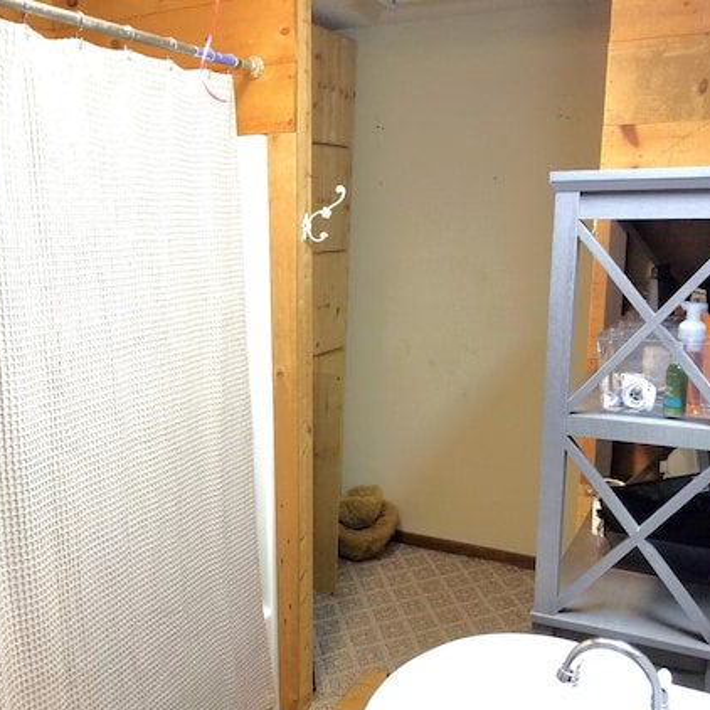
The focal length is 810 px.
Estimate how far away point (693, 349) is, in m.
1.201
